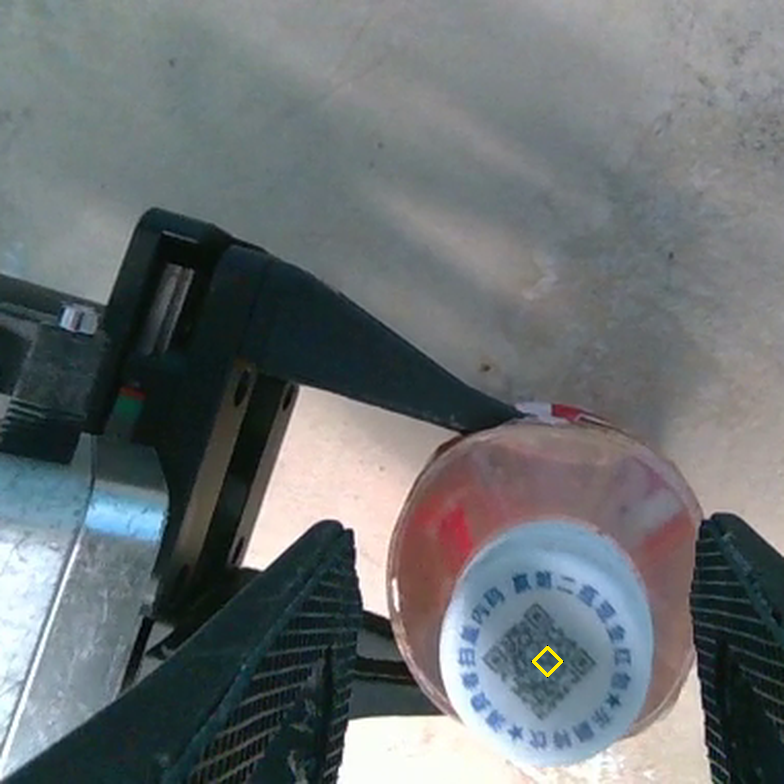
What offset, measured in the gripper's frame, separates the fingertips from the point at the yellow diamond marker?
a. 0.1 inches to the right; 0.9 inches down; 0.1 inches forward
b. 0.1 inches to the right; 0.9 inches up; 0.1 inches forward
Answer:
a.
